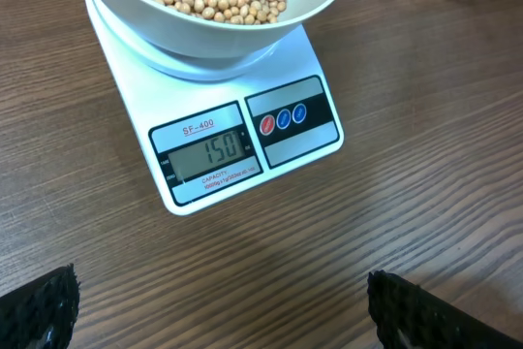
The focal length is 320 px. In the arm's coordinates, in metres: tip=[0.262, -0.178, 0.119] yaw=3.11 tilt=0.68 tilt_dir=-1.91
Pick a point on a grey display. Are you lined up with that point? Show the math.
Grey display: pixel (214, 151)
Spot straight below the gripper: (185, 256)
Error right in the picture ≈ 0.015 m
Error up in the picture ≈ 0.072 m
Picture right, in the arm's axes = (cos(yaw), sin(yaw)) = (cos(3.11), sin(3.11)) = (-1.000, 0.032)
Picture up, in the arm's axes = (-sin(yaw), cos(yaw)) = (-0.032, -1.000)
Move = error right × picture right + error up × picture up = 0.015 × (-1.000, 0.032) + 0.072 × (-0.032, -1.000) = (-0.017, -0.072) m
New position = tip + move = (0.262, -0.178) + (-0.017, -0.072) = (0.245, -0.250) m
Length of the move = √((-0.017)² + (-0.072)²) = 0.074 m
Lined up (within 0.02 m)? 0.074 ≥ 0.02, so no
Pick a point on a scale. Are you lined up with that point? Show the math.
Scale: pixel (235, 121)
Spot straight below the gripper: (185, 256)
Error right in the picture ≈ 0.029 m
Error up in the picture ≈ 0.094 m
Picture right, in the arm's axes = (cos(yaw), sin(yaw)) = (cos(3.11), sin(3.11)) = (-1.000, 0.032)
Picture up, in the arm's axes = (-sin(yaw), cos(yaw)) = (-0.032, -1.000)
Move = error right × picture right + error up × picture up = 0.029 × (-1.000, 0.032) + 0.094 × (-0.032, -1.000) = (-0.032, -0.093) m
New position = tip + move = (0.262, -0.178) + (-0.032, -0.093) = (0.230, -0.271) m
Length of the move = √((-0.032)² + (-0.093)²) = 0.098 m
Lined up (within 0.02 m)? 0.098 ≥ 0.02, so no
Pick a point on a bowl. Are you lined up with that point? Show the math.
Bowl: pixel (193, 37)
Spot straight below the gripper: (185, 256)
Error right in the picture ≈ -0.010 m (measured parallel to the ground, though from here the point appears right of the landing spot)
Error up in the picture ≈ 0.109 m
Picture right, in the arm's axes = (cos(yaw), sin(yaw)) = (cos(3.11), sin(3.11)) = (-1.000, 0.032)
Picture up, in the arm's axes = (-sin(yaw), cos(yaw)) = (-0.032, -1.000)
Move = error right × picture right + error up × picture up = -0.010 × (-1.000, 0.032) + 0.109 × (-0.032, -1.000) = (0.007, -0.109) m
New position = tip + move = (0.262, -0.178) + (0.007, -0.109) = (0.269, -0.287) m
Length of the move = √(0.007² + (-0.109)²) = 0.109 m
Lined up (within 0.02 m)? 0.109 ≥ 0.02, so no
